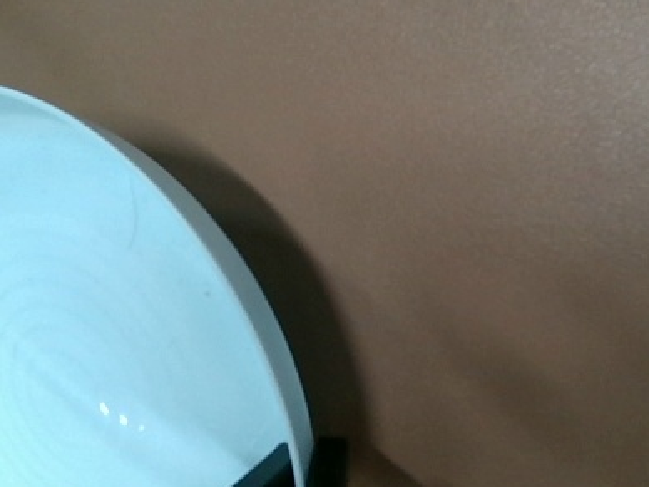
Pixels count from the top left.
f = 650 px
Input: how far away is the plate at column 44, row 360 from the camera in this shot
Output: Close to 19.5 cm.
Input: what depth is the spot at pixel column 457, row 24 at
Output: About 13.5 cm.
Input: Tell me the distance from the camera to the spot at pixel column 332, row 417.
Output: The spot at pixel column 332, row 417 sits about 15.9 cm away.
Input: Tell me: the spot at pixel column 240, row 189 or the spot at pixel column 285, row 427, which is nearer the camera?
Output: That's the spot at pixel column 285, row 427.
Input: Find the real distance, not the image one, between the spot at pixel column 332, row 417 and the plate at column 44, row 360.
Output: Roughly 9.3 cm in a straight line.
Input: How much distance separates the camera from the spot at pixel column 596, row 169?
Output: Close to 12.1 cm.
